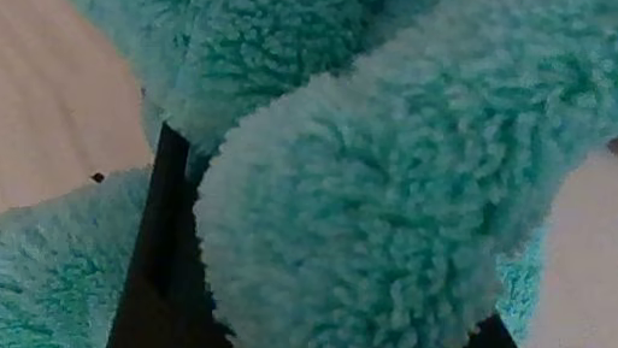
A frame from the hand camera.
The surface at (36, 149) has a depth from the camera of 22.0 cm.
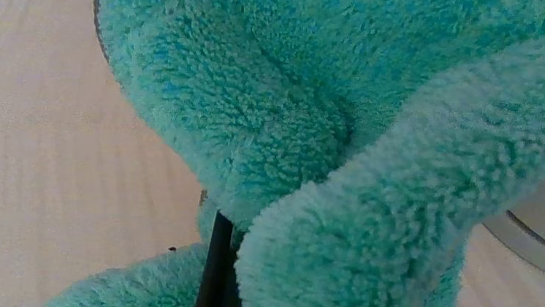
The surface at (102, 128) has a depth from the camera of 26.8 cm.
